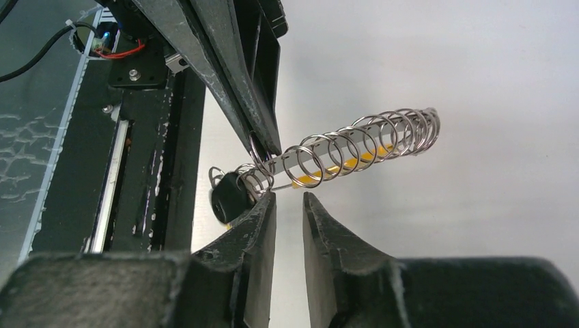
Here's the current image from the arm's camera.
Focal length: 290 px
In photo terms, if a rope tied to the coil at pixel (386,136) is pulled rightwards, does the coil at pixel (386,136) move away from the centre or toward the centre?
=> away from the centre
Turned a quarter turn counterclockwise, would the black-tagged key at pixel (232,201) sit above the coil at pixel (386,136) in the picture?
=> no
